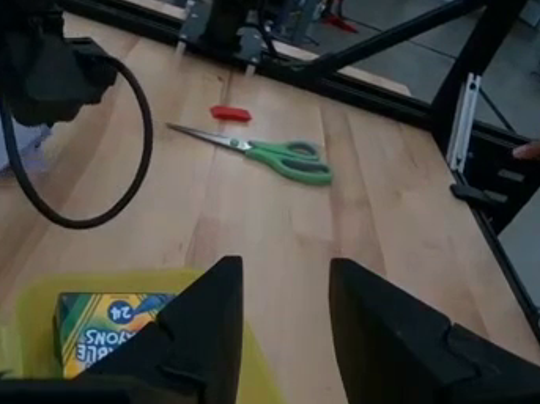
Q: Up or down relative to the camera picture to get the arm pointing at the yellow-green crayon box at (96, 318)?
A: Down.
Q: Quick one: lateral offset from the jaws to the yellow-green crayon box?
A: 0.097 meters to the left, more or less.
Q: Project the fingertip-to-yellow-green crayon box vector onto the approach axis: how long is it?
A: 0.156 meters in the pointing direction.
